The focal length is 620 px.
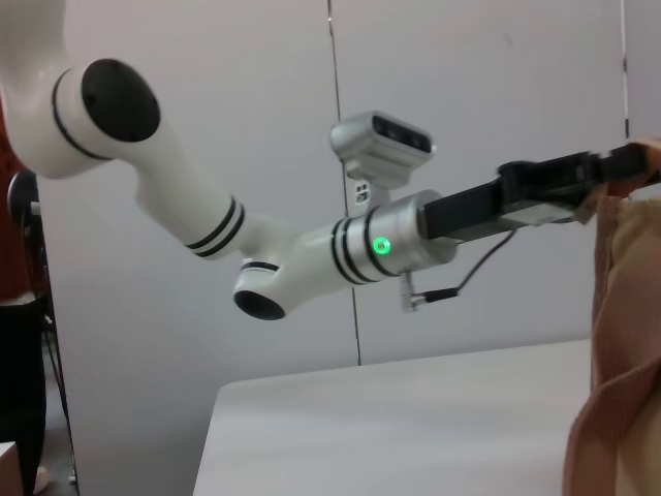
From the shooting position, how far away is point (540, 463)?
521 mm

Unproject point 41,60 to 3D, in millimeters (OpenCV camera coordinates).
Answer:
(-214, -137, 456)

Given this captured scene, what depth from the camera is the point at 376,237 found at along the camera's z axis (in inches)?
18.99

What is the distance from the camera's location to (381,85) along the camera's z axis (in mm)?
836

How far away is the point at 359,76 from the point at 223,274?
12.51 inches

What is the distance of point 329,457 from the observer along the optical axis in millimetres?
568

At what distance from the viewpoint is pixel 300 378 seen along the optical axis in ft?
2.67

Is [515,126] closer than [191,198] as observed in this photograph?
No

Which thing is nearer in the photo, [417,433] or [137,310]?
[417,433]

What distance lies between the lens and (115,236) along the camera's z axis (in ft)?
2.64

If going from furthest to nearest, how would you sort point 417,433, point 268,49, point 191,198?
point 268,49
point 417,433
point 191,198

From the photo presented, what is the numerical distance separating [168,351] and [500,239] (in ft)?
1.56

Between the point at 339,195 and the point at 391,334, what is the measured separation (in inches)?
8.08

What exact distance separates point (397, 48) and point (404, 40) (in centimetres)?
1.4

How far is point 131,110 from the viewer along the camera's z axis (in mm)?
450

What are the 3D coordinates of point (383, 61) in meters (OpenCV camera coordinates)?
(0.061, -0.250, 0.834)

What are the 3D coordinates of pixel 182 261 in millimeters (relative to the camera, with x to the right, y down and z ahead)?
(-203, 16, 818)

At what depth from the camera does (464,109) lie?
2.801 feet

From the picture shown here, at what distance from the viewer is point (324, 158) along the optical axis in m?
0.83

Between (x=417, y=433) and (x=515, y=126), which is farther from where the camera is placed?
(x=515, y=126)

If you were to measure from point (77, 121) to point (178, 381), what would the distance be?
0.47 m

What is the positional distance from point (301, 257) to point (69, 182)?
411 millimetres

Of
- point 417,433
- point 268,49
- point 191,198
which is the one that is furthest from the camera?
point 268,49
